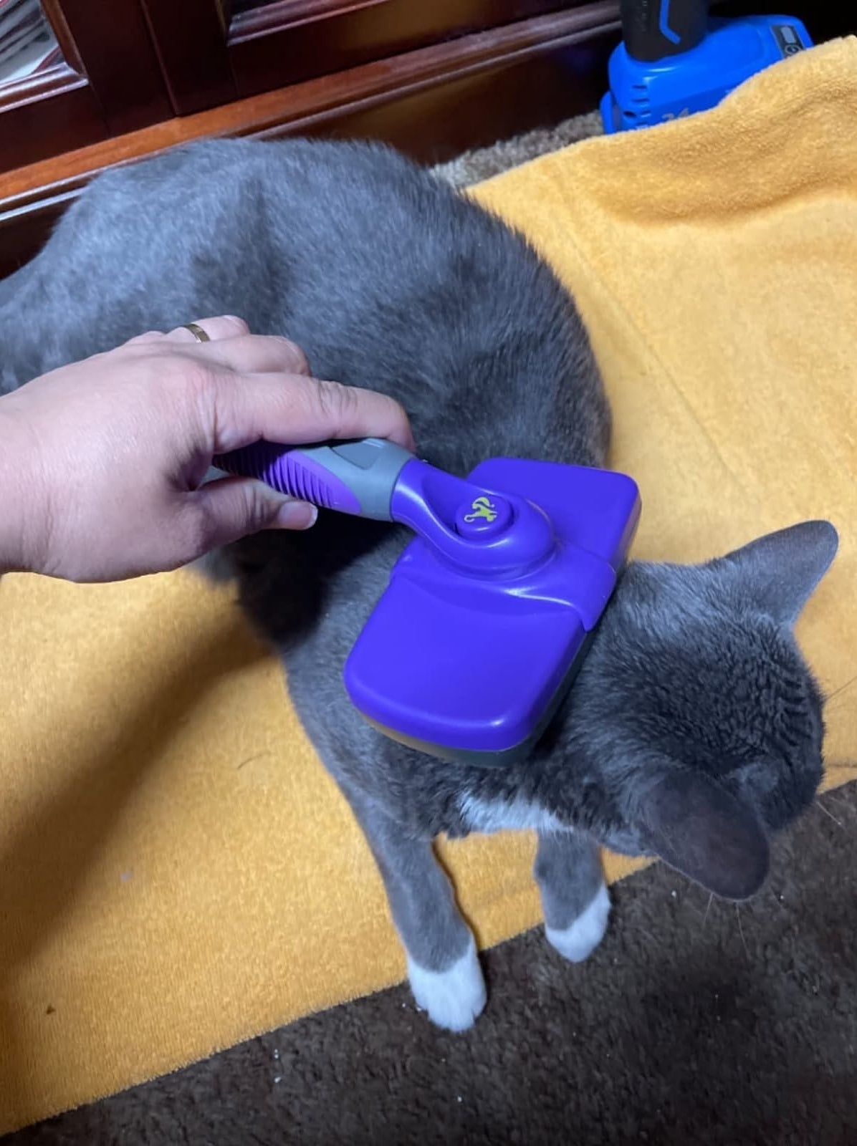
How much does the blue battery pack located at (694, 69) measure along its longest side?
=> 4.7 inches.
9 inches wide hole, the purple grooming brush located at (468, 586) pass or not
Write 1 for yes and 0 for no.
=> 1
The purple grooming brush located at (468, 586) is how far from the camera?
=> 20.5 inches.
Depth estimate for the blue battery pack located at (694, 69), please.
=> 32.5 inches.
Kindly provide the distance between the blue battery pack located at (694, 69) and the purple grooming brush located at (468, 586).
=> 17.0 inches.
